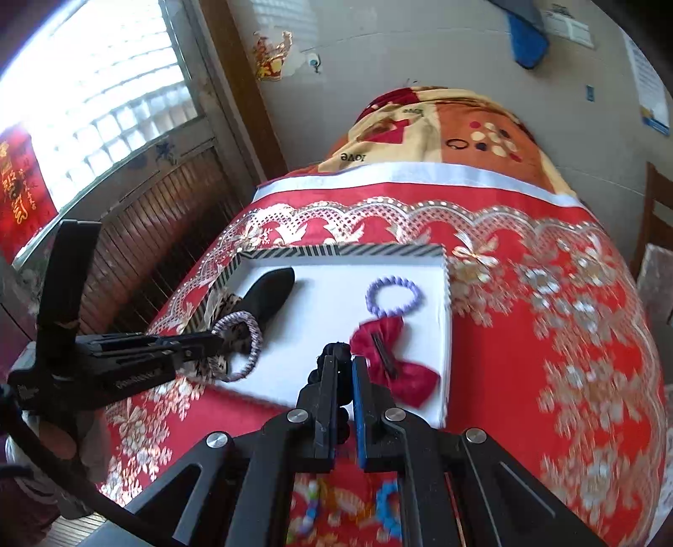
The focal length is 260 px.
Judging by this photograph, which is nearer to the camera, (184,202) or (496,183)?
(496,183)

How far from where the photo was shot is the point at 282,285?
1.151 ft

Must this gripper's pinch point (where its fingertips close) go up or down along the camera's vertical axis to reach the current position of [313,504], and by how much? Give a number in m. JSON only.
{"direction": "down", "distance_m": 0.138}

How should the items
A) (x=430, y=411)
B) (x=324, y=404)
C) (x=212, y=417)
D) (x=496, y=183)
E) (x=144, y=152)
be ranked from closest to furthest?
1. (x=324, y=404)
2. (x=430, y=411)
3. (x=212, y=417)
4. (x=496, y=183)
5. (x=144, y=152)

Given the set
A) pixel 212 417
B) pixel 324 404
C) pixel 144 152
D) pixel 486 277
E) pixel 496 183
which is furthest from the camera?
pixel 144 152

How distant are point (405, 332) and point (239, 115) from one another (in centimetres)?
79.6

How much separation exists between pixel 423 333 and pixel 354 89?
69.6 cm

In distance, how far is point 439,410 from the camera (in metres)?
0.198

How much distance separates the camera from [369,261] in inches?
14.02

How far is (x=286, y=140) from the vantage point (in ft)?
2.512

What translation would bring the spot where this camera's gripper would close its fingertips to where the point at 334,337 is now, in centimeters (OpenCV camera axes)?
(-0.6, 0.8, 16.3)

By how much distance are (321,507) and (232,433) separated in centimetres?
12.5

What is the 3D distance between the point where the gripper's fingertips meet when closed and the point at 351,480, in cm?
13.2

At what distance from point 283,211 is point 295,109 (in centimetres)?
46.3

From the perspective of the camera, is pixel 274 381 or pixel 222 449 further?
pixel 274 381

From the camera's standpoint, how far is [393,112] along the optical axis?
531mm

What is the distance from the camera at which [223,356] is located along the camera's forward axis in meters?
0.297

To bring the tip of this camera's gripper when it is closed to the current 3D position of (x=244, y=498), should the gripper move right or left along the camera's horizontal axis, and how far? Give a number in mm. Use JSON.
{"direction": "left", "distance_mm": 23}

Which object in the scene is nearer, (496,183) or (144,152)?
(496,183)

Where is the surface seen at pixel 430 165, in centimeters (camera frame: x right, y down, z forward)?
(16.2, -23.4, 39.4)

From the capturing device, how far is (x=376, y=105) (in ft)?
1.794

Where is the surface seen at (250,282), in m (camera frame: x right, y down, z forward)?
(-0.142, -0.026, 0.402)

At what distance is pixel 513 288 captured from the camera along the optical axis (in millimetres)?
275

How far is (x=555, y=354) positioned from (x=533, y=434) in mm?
95

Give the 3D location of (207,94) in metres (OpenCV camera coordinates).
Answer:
(-0.384, -0.598, 0.508)

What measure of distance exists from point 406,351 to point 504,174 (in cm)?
36.0

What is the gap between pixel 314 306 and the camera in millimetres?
332
